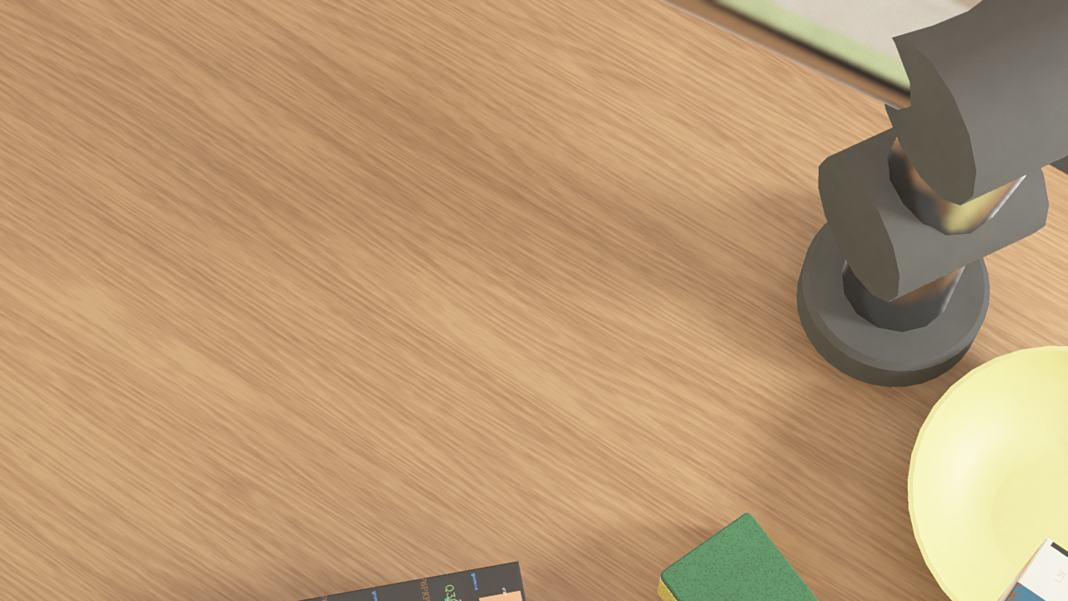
The range from the camera to point (955, 515) is 125 centimeters.
Point (1065, 539) is at a depth of 125 centimeters.
Of point (910, 519) and point (1049, 1), the shallower in depth is point (1049, 1).
From the lens, point (861, 108) is about 137 centimeters away.
